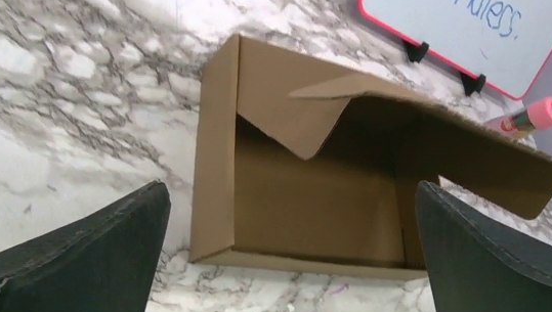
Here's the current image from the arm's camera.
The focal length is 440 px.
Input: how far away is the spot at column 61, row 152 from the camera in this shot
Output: approx. 32.5 cm
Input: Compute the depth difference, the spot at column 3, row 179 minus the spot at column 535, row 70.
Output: approx. -45.0 cm
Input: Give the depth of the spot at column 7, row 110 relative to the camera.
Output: approx. 31.3 cm
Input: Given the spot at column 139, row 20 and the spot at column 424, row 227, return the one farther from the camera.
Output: the spot at column 139, row 20
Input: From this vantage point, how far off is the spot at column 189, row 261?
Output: approx. 34.9 cm
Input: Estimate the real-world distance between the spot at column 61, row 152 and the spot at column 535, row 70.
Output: approx. 76.1 cm
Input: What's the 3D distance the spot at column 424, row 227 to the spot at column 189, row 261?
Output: approx. 24.6 cm
